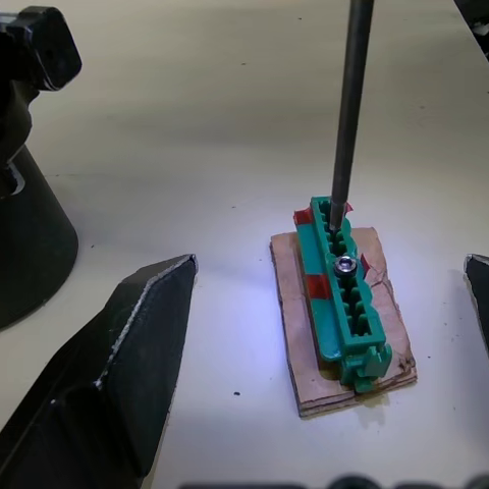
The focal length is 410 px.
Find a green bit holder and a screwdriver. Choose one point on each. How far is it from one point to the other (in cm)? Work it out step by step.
Green bit holder: at (348, 331), depth ≈ 8.3 cm
Screwdriver: at (356, 19), depth ≈ 5.9 cm
Offset across the image ≈ 5.1 cm
Depth offset = 8.3 − 5.9 = 2.4 cm
Total distance = √(offset across the image² + depth offset²) = √(5.1² + 2.4²) = 5.6 cm
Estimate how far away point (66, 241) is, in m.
0.110
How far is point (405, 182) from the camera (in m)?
0.135
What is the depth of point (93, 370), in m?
0.060
